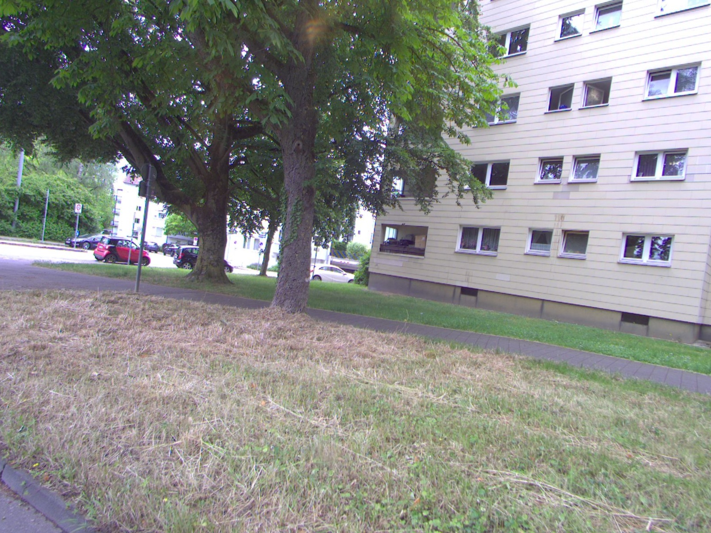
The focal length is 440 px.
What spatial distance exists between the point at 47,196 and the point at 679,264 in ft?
145

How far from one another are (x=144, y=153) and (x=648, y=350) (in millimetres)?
15963

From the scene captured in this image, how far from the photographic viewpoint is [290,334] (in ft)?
20.9

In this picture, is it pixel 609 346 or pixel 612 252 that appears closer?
pixel 609 346

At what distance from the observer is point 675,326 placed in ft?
44.0

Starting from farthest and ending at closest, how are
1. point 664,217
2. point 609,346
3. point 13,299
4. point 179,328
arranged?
point 664,217 > point 609,346 > point 13,299 > point 179,328

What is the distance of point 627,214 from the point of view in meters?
14.6

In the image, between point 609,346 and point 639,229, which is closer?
point 609,346

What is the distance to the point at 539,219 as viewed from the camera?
16.6 meters

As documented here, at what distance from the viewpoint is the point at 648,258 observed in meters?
14.2

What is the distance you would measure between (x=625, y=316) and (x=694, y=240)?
298 centimetres

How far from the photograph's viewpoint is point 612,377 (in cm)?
638

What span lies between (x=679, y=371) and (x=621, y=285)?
7.13m

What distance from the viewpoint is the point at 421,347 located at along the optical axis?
674 cm

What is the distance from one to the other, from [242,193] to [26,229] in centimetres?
2614

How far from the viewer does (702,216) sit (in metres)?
13.2

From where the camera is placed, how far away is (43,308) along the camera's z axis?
22.0 ft

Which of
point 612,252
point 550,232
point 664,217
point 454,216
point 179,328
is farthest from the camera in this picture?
point 454,216

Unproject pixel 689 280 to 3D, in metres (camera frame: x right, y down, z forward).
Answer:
(10.24, 0.41, 13.26)

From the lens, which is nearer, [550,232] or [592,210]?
[592,210]

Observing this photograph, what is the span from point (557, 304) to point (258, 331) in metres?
12.9

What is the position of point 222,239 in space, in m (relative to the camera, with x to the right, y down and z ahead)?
(-4.66, -0.90, 15.48)

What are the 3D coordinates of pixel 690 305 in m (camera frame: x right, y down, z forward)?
(10.24, 1.14, 13.19)
